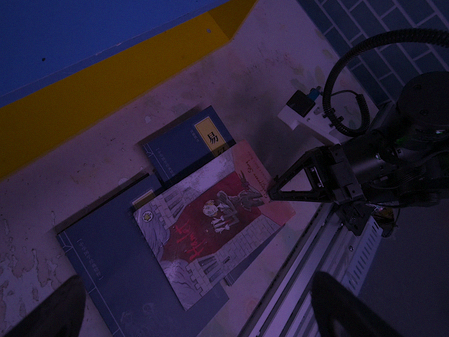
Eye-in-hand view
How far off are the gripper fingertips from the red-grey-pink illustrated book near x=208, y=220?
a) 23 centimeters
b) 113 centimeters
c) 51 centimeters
a

